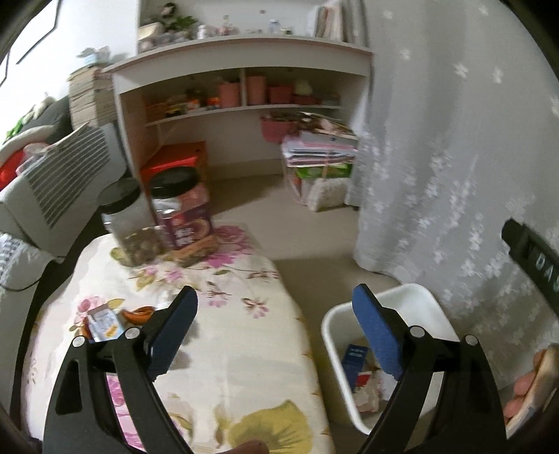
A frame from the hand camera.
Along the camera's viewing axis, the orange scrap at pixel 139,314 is 28.3cm out.
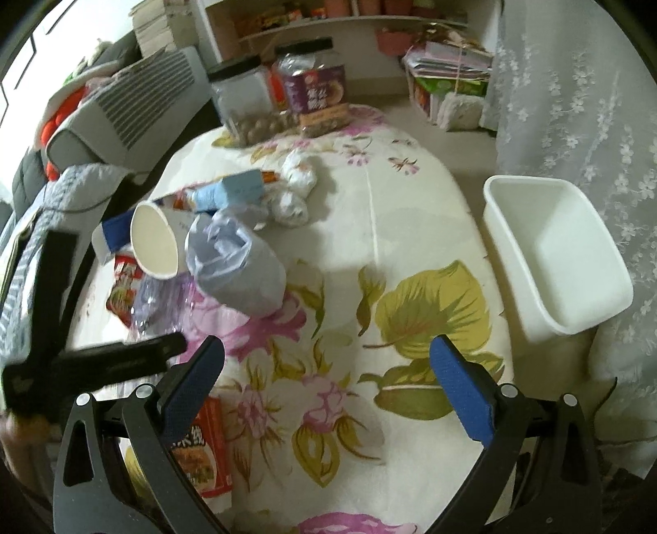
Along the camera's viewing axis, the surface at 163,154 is 63.0cm out.
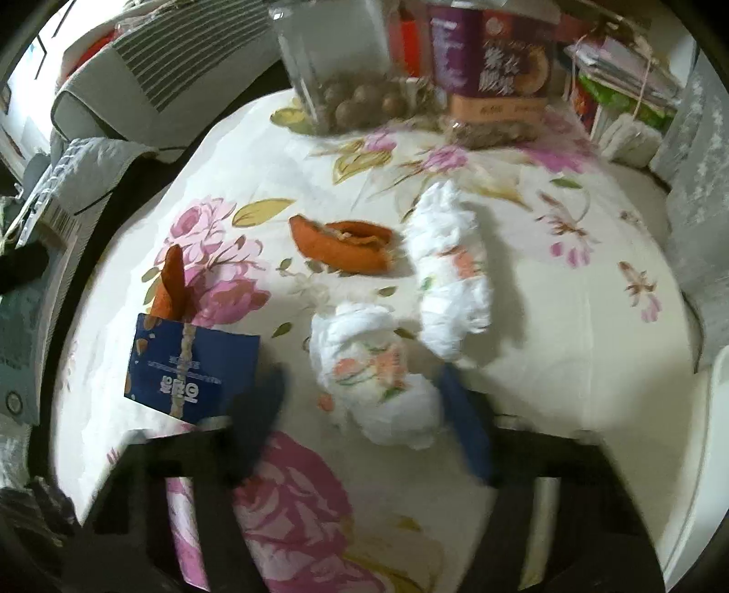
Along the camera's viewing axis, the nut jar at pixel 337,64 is 16.3cm out.
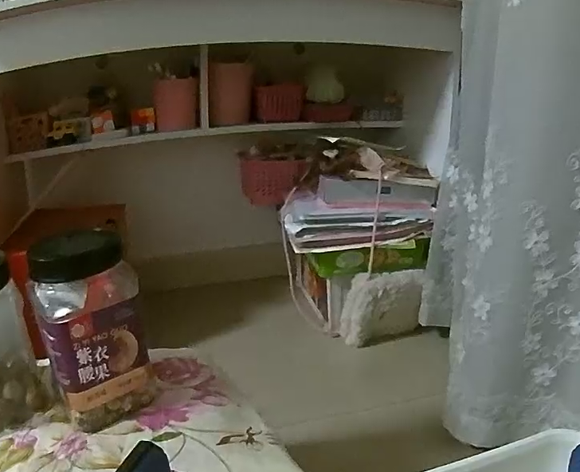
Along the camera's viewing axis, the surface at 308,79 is 114.3cm out.
